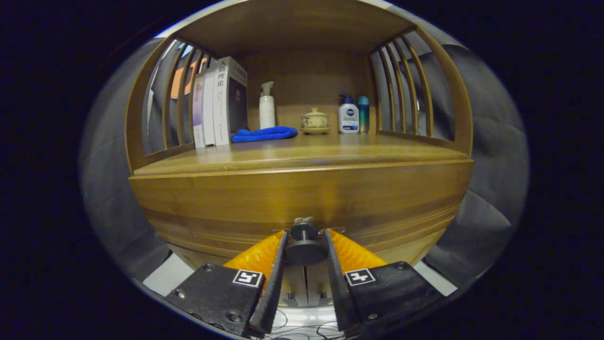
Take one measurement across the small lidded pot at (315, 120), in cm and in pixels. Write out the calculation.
Real span: about 6.8 cm
Opposite edges: (302, 121), (328, 121)
Span in the image = 328 - 302 = 26 px
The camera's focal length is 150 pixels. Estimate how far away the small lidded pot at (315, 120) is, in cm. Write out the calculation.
Distance = focal length * real span / span in the image = 150 * 6.8 / 26 = 39.2 cm
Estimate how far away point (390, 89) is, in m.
0.315
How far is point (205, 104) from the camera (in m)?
0.257
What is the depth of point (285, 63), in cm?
36.2
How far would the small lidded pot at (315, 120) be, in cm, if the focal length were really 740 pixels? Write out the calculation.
Distance = focal length * real span / span in the image = 740 * 6.8 / 26 = 193.5 cm
